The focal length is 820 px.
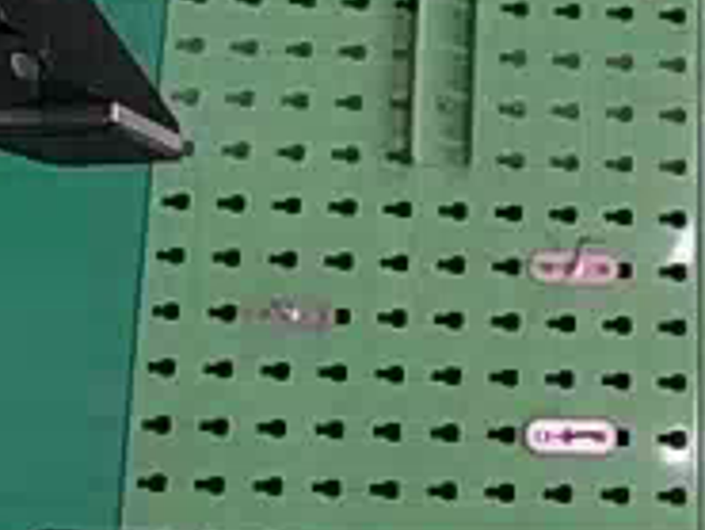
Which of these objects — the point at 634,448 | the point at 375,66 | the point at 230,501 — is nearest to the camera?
the point at 634,448

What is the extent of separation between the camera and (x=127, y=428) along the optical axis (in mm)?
830

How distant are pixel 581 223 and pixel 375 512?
34.6 cm

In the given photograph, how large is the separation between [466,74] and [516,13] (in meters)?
0.089

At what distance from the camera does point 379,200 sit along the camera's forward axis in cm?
84.2

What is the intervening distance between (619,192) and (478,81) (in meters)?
0.181

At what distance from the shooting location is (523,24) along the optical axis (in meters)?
0.856

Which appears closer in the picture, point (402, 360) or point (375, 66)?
point (402, 360)

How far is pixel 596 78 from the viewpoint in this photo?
0.832 meters

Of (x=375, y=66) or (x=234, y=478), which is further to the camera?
(x=375, y=66)

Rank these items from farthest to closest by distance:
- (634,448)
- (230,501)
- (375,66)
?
(375,66) > (230,501) > (634,448)

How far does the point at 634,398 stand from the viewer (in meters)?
0.753

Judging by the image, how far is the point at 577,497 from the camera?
74.2 centimetres

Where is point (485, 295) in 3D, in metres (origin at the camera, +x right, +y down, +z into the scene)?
(0.132, 0.030, 0.801)

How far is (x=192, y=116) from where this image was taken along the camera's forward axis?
0.894m

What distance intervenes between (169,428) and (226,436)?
2.63 inches

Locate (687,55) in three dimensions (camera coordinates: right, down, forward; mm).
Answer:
(346, -219, 822)

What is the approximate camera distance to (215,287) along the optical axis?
85.1 cm

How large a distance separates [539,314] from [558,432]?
11.7cm

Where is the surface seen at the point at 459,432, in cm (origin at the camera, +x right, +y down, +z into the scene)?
(10.4, 16.2, 78.6)

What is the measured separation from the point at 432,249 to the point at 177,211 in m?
0.255

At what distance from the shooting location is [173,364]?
857 mm

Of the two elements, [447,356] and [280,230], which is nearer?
[447,356]
